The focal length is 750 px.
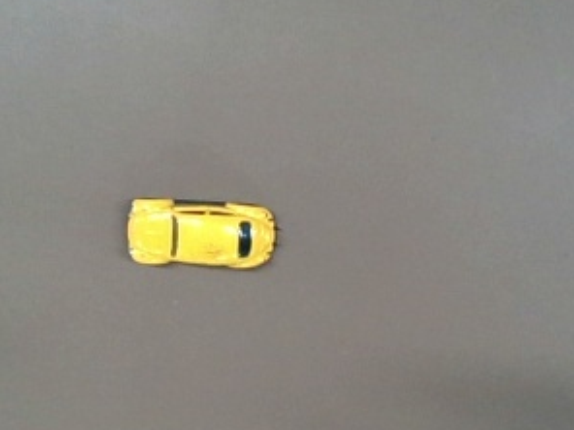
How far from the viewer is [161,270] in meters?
0.559

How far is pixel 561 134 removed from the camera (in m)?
0.544

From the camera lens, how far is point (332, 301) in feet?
1.839

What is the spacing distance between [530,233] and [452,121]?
10.0 centimetres

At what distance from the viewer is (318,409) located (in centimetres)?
57.0

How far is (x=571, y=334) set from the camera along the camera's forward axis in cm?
56.0

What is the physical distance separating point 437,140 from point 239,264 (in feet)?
0.547

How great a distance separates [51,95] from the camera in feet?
1.786

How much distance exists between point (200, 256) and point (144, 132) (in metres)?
0.102

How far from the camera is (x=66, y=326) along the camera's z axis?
565 mm

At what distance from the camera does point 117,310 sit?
1.848 ft

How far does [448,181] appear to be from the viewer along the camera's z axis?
0.549m

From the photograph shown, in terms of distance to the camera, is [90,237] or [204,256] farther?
[90,237]

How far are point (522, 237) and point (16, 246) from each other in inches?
14.78

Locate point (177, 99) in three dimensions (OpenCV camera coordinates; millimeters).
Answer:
(-80, -83, 545)

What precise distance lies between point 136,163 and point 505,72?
27.0cm

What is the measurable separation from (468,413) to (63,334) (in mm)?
315

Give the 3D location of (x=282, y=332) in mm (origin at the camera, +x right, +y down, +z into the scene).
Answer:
(-4, 89, 564)

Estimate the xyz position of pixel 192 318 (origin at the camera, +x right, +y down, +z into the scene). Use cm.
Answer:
(-7.2, 7.9, 56.3)

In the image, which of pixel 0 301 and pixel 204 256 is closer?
pixel 204 256
